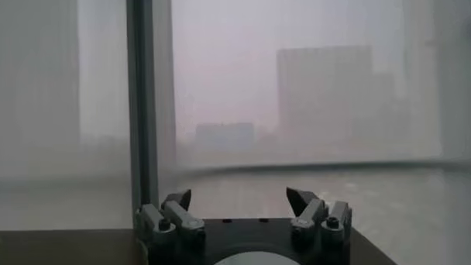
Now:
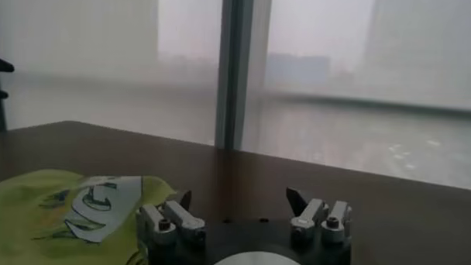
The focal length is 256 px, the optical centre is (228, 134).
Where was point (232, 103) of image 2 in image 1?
[146, 183]
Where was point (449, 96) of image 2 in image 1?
[311, 154]
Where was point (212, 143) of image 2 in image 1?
[131, 225]
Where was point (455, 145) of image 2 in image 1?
[325, 190]
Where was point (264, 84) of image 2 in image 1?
[173, 163]
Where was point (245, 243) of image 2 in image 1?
on the gripper
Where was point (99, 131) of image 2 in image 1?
out of view
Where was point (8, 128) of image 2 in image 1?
out of view
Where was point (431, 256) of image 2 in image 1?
out of view
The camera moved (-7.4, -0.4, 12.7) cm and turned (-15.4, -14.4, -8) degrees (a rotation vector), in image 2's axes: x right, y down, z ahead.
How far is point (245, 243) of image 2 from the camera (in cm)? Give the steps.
Match in image 1: it moves with the camera, so can't triangulate
Depth ≈ 14.8 cm
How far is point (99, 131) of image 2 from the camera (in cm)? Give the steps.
Match in image 1: out of view, so can't triangulate
Depth ≈ 78.5 cm
